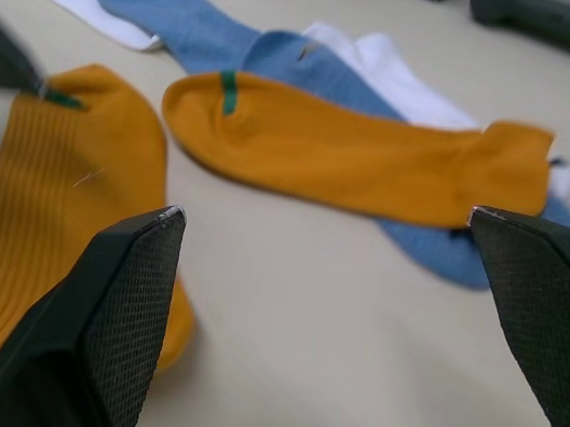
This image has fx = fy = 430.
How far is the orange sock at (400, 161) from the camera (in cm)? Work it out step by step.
True size ≈ 19.7 cm
Endpoints: (165, 118), (545, 188)
Size in the image = sqrt((545 - 165)^2 + (188 - 118)^2) = 386 px
Depth = focal length * true size / size in the image = 430 * 19.7 / 386 = 21.9 cm
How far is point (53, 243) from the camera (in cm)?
17.4
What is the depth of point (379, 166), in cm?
22.7
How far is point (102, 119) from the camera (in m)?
0.23
